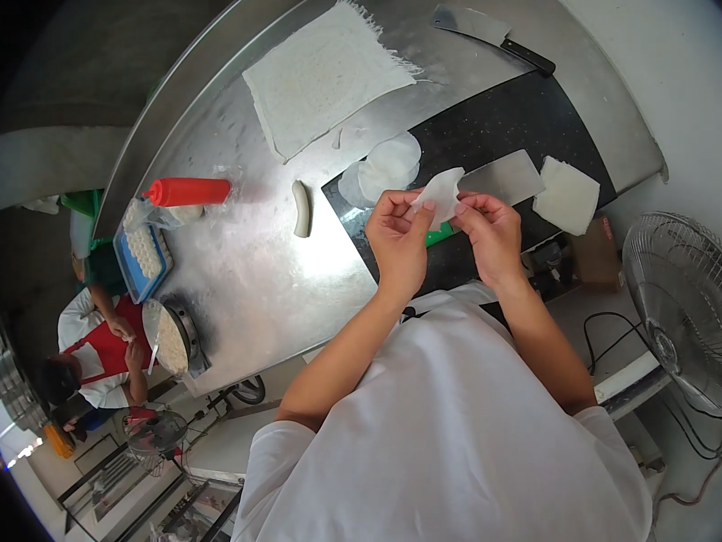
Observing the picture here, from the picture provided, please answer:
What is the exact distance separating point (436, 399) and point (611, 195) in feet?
1.76

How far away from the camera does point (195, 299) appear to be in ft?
2.53

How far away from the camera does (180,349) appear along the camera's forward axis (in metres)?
0.76

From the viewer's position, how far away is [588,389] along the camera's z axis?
0.845 feet

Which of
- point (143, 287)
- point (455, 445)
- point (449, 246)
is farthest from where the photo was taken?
point (143, 287)

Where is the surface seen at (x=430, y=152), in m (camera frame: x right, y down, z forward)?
(0.126, -0.222, 0.473)

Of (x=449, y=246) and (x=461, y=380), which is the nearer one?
(x=461, y=380)

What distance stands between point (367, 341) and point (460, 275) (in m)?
0.27

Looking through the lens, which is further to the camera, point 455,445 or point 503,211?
point 503,211

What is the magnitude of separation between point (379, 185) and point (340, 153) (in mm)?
118

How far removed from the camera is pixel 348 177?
526mm

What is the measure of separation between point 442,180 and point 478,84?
0.32m

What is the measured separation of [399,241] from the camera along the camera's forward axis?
0.983 feet

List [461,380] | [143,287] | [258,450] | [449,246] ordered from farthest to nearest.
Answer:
[143,287] > [449,246] > [258,450] > [461,380]

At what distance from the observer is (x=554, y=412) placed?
18.2cm

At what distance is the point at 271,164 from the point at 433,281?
0.45m

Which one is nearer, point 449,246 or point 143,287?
point 449,246

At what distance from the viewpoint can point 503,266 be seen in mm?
293

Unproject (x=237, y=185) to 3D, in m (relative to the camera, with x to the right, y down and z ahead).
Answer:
(-0.316, -0.214, 0.628)

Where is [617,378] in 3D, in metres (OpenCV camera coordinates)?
(0.697, 0.296, 0.469)

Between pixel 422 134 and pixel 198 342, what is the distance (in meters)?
0.91

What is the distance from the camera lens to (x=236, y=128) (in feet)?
1.99

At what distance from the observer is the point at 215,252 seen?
2.321ft
